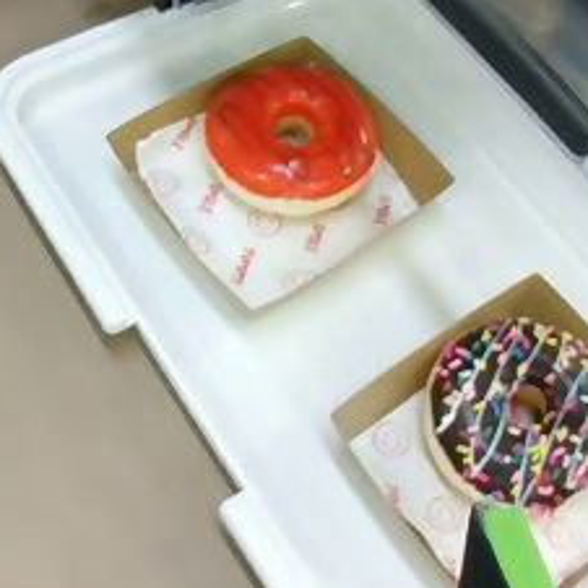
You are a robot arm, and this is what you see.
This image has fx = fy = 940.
A horizontal scan of the image sees the red donut near (292, 131) before the sprinkled donut near (524, 427). At which edge, left or right, does the scan finish? Answer: right
To slide the sprinkled donut near (524, 427) horizontally in the image until it touches the red donut near (292, 131), which way does the sprinkled donut near (524, 427) move, right or left? Answer: left
